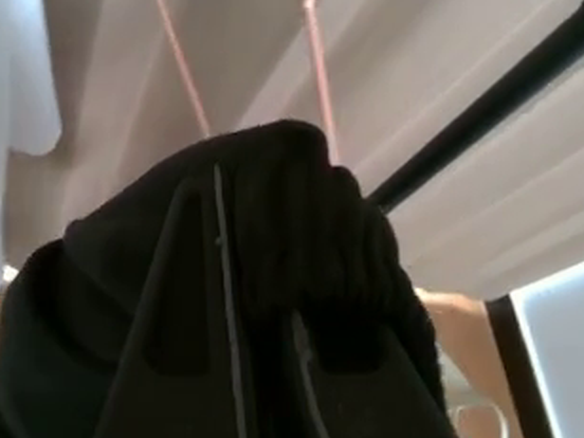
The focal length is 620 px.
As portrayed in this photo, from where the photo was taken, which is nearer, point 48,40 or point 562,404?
point 48,40

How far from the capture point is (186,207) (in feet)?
0.381

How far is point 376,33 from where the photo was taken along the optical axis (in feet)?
2.462

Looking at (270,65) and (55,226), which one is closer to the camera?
(270,65)

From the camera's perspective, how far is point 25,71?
1.755 ft

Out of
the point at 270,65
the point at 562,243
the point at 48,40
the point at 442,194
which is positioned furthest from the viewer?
the point at 562,243

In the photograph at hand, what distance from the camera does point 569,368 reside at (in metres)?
1.582

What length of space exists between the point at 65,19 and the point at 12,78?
0.077 metres

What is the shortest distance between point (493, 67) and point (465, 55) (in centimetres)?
4.0

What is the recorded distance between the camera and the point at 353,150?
943mm

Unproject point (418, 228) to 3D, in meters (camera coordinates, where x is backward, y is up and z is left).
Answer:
(-1.318, -0.018, -0.251)

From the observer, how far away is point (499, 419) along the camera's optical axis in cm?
119.1

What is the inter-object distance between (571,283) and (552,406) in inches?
11.92

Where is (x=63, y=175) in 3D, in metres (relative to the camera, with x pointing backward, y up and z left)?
(-0.821, 0.061, 0.313)

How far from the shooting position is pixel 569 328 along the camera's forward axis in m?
1.592

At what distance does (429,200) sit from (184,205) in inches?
43.05

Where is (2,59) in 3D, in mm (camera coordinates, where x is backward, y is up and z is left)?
(-482, 132, 237)

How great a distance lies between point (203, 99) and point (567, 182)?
2.361ft

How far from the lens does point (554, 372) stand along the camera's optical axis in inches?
63.79

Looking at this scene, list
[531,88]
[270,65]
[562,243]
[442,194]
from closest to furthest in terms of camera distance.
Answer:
[531,88] < [270,65] < [442,194] < [562,243]

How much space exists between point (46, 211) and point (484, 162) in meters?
0.697

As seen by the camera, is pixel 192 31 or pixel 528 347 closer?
pixel 192 31

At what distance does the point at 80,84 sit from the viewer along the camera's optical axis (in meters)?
0.642
